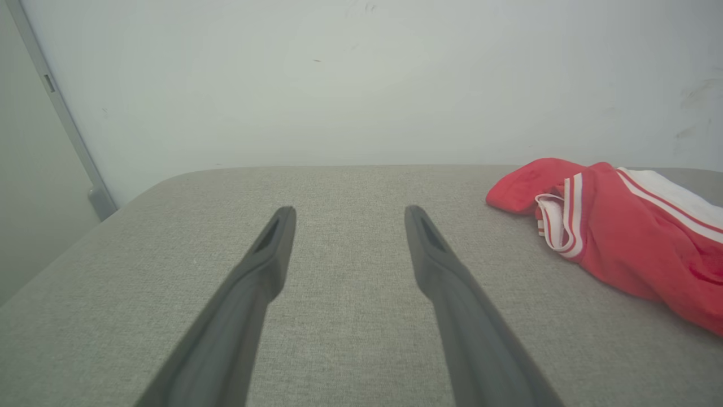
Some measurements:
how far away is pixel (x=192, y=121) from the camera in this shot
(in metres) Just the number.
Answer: 0.639
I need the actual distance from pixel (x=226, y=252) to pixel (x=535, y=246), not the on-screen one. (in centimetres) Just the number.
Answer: 32.7
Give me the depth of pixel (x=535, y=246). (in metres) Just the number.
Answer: 0.286
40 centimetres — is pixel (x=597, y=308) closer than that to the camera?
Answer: Yes
